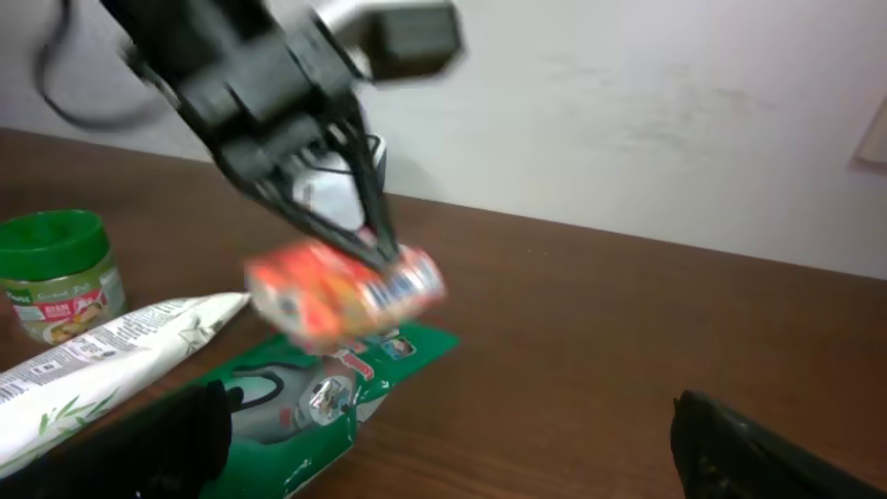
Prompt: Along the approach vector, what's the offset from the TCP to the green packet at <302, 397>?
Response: 145 mm from the fingertips.

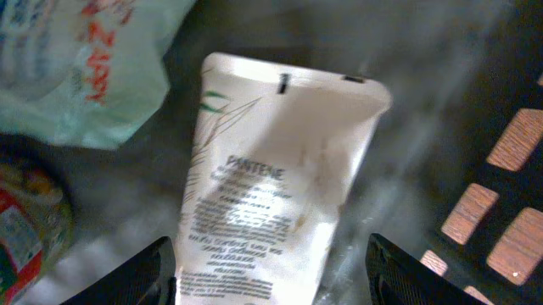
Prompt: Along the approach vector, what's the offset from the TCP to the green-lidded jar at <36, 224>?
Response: 18 mm from the fingertips.

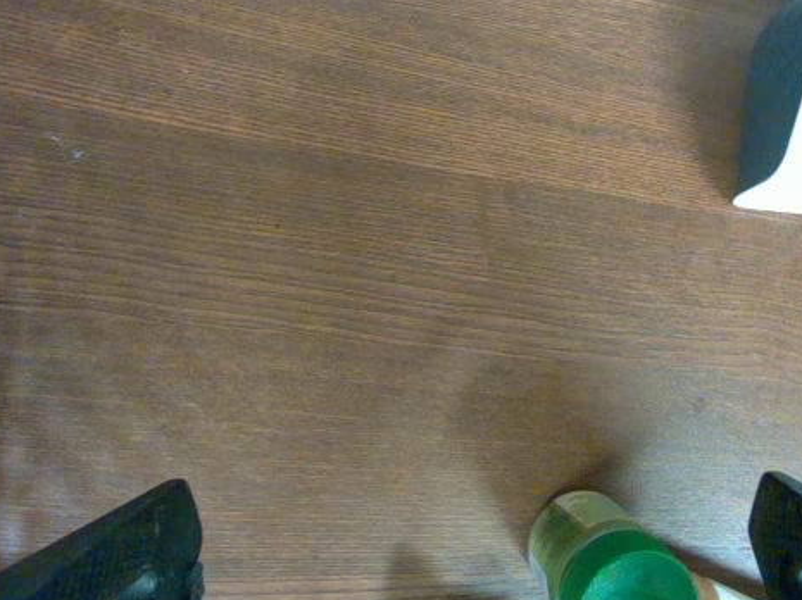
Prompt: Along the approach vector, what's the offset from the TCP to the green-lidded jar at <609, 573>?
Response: 116 mm from the fingertips.

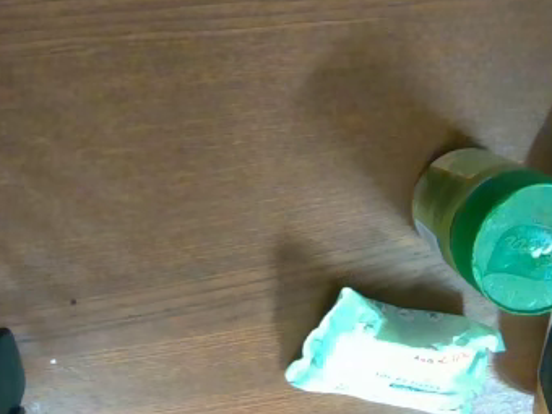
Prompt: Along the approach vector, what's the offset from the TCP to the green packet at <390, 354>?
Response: 151 mm from the fingertips.

